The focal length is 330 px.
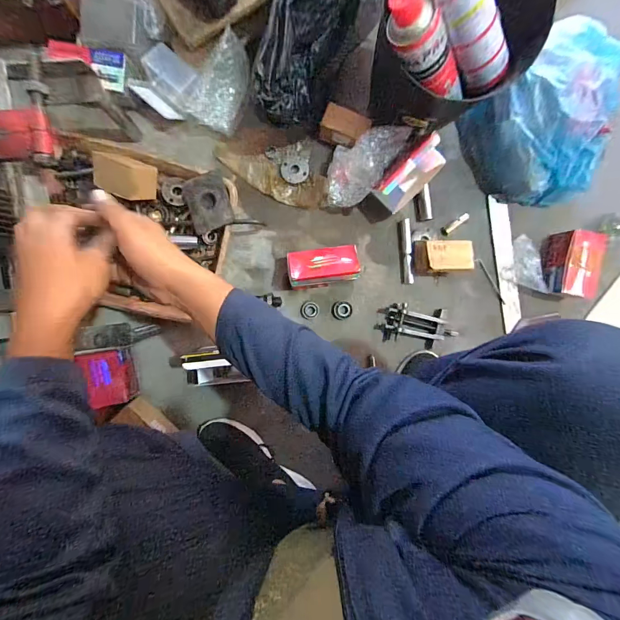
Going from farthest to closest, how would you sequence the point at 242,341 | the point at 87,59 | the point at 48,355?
the point at 87,59
the point at 242,341
the point at 48,355

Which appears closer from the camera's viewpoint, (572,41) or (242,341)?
(242,341)

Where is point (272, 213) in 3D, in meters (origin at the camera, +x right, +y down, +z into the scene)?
(-0.075, -0.193, 0.661)

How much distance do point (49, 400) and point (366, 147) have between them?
0.543 metres

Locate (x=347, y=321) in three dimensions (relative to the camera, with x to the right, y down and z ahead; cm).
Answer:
(7.7, 2.4, 68.5)

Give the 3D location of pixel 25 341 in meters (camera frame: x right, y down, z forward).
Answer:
(-0.243, 0.027, 0.283)

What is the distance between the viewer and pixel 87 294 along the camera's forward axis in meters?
0.322

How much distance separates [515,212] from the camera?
2.280 feet

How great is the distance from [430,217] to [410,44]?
30.7 centimetres

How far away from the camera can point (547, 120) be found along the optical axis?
1.824 ft

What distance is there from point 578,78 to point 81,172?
0.881 m

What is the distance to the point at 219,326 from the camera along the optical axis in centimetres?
37.1

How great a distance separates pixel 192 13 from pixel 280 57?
6.38 inches

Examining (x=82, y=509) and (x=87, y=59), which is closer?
(x=82, y=509)

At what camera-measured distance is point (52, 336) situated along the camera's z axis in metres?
0.294

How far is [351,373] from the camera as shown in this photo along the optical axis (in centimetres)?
36.5

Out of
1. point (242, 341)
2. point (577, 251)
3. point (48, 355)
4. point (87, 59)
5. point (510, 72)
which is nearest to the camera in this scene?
point (48, 355)

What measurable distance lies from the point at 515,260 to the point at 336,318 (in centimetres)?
39.0

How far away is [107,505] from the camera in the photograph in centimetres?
33.3

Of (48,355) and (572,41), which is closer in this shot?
(48,355)

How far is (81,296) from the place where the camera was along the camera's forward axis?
0.316 metres

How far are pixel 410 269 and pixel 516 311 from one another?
242 mm

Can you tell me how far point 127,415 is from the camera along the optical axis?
58.6 cm
